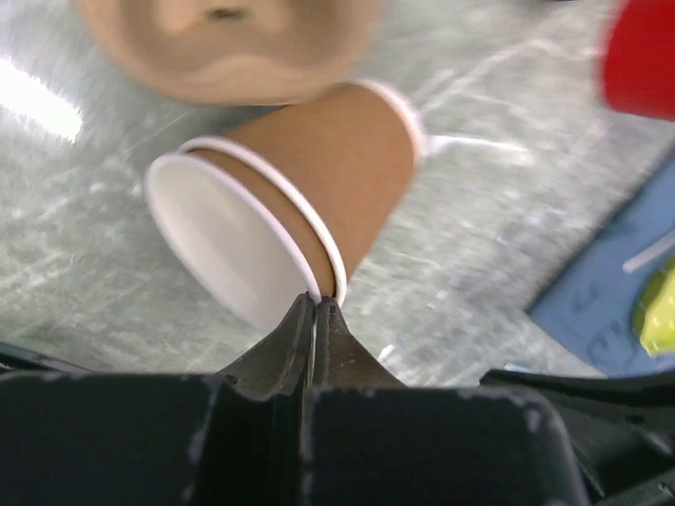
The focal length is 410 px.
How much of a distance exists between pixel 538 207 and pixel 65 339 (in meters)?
0.369

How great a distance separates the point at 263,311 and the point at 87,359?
0.152 meters

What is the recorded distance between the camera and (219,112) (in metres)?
0.223

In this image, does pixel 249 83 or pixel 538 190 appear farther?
pixel 538 190

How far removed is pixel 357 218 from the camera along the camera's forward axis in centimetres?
15.6

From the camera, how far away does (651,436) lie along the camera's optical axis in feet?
0.634

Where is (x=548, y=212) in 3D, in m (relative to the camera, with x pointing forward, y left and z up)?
(0.365, -0.189, 0.039)

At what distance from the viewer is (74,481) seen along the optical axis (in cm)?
2.9

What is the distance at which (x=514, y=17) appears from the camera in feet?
0.862

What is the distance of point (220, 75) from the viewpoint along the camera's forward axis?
157mm

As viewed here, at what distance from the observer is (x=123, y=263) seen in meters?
0.241

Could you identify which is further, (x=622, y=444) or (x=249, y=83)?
(x=622, y=444)

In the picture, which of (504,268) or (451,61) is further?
(504,268)

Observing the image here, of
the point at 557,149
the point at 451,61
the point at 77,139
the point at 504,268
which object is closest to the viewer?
the point at 77,139

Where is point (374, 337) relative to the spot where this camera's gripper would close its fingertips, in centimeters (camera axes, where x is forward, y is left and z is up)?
(20.5, -3.9, -5.3)

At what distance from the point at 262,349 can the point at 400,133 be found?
0.131m

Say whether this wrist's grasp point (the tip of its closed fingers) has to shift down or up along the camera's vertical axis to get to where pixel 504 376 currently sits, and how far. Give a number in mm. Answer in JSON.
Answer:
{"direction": "down", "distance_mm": 60}

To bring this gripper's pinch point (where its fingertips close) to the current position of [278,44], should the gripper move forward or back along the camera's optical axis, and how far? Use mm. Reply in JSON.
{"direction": "forward", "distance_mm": 24}

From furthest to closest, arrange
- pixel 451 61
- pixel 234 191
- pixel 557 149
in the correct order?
pixel 557 149
pixel 451 61
pixel 234 191

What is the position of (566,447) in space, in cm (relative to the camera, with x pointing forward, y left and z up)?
(3.1, -1.8, -1.5)

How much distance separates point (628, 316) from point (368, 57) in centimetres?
47.8

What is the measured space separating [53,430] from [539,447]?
36 mm

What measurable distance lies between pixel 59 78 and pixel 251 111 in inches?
3.56

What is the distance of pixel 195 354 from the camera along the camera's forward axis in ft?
0.955

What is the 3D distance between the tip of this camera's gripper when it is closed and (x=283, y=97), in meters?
0.085

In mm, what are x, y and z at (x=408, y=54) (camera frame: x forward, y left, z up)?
(248, -44, 122)

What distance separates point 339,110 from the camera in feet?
0.565
